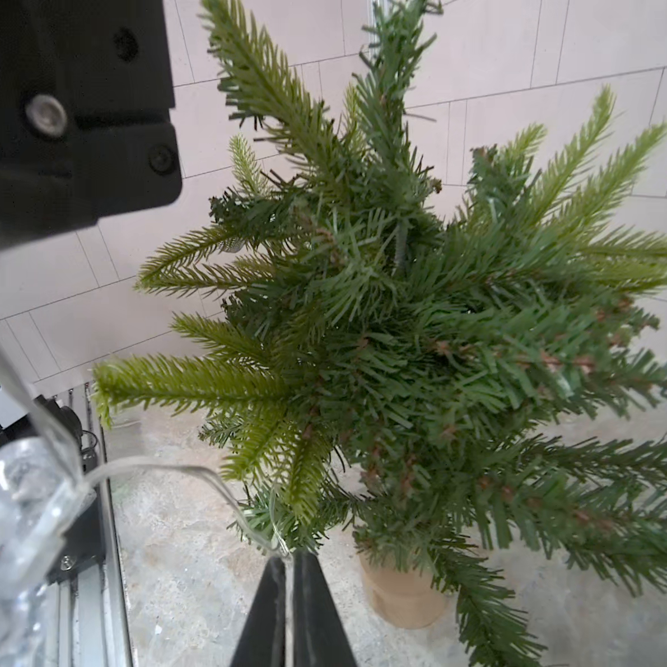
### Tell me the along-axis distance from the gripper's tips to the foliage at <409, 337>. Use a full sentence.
Looking down the gripper's axis, the fingertips are behind the foliage at <409, 337> by 3.2 in.

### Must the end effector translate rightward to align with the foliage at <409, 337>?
Yes.

